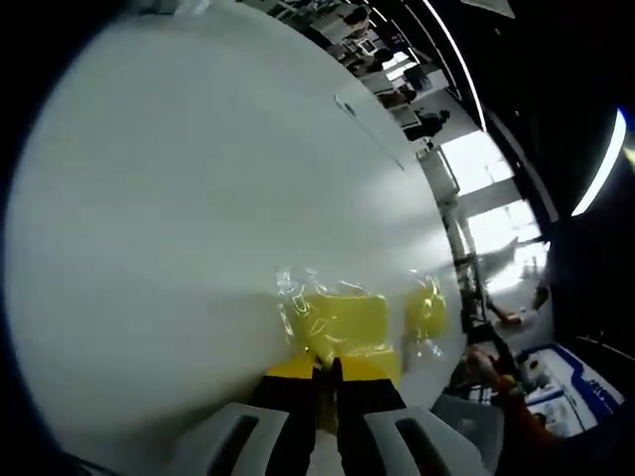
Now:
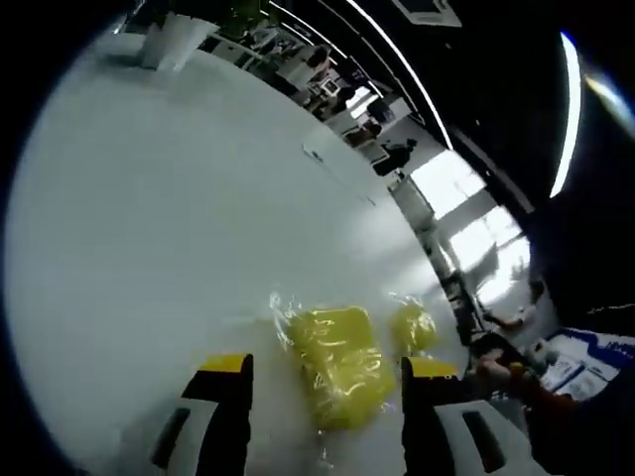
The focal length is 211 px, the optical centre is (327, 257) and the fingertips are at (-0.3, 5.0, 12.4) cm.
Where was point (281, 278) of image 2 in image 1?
[297, 245]
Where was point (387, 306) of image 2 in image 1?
[403, 282]
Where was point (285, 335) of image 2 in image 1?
[290, 325]
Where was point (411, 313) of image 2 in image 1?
[427, 295]
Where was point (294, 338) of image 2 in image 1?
[299, 330]
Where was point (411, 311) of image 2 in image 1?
[427, 293]
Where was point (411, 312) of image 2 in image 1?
[427, 294]
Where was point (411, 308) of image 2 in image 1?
[428, 290]
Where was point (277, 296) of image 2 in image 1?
[287, 275]
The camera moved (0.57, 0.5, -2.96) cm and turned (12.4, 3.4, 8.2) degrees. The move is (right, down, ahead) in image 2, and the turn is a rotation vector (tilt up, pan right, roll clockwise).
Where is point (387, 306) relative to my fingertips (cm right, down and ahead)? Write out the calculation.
Match in image 1: (403, 282)
Lens distortion: too large to triangulate
Depth ≈ 29.4 cm
Right of the camera ≈ 8.7 cm
Down from the camera ≈ 7.2 cm
From the fingertips = (right, down, depth) - fingertips = (8.7, 7.2, 29.4) - (-0.3, 5.0, 12.4) = (9.0, 2.2, 17.0) cm
Between the fingers? no
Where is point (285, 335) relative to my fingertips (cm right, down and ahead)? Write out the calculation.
Match in image 1: (290, 325)
Lens distortion: too large to triangulate
Depth ≈ 13.8 cm
Right of the camera ≈ -3.0 cm
Down from the camera ≈ 5.4 cm
From the fingertips = (right, down, depth) - fingertips = (-3.0, 5.4, 13.8) - (-0.3, 5.0, 12.4) = (-2.7, 0.4, 1.4) cm
Between the fingers? maybe
